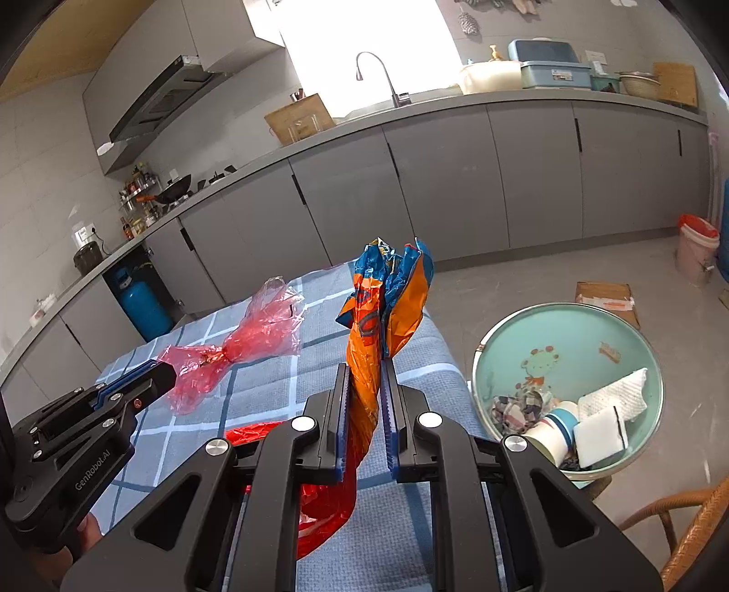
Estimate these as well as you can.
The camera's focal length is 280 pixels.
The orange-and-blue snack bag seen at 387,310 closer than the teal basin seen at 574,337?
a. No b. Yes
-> b
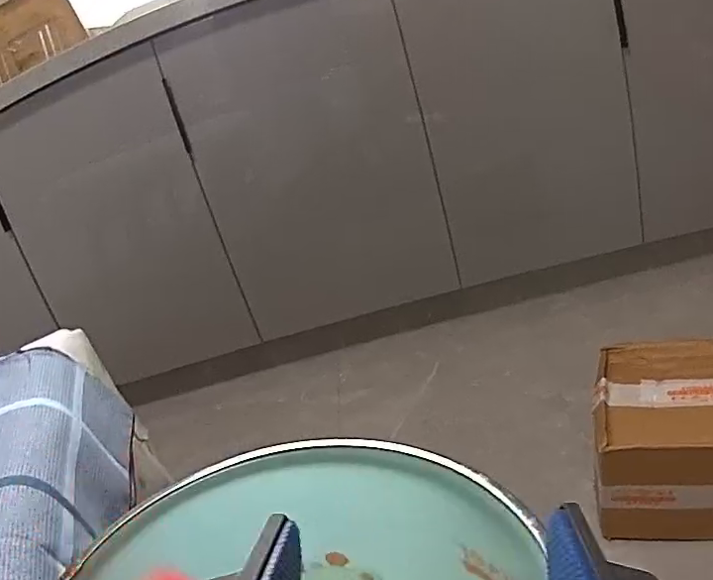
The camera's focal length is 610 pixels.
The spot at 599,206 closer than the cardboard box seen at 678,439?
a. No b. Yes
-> a
